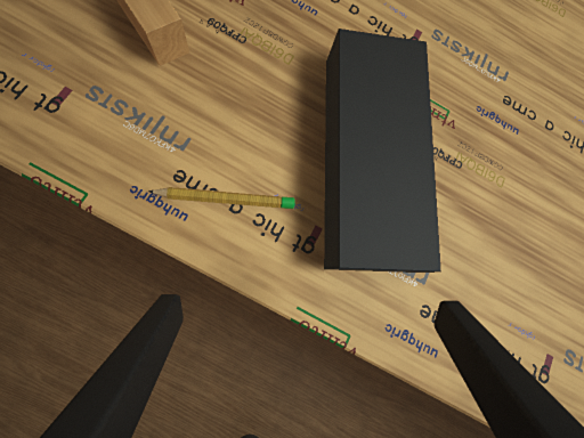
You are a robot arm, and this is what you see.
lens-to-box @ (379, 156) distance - 0.212 metres
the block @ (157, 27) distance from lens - 0.209 metres
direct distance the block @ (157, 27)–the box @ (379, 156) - 0.181 metres
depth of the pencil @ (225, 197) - 0.220 metres
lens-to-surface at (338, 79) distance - 0.220 metres
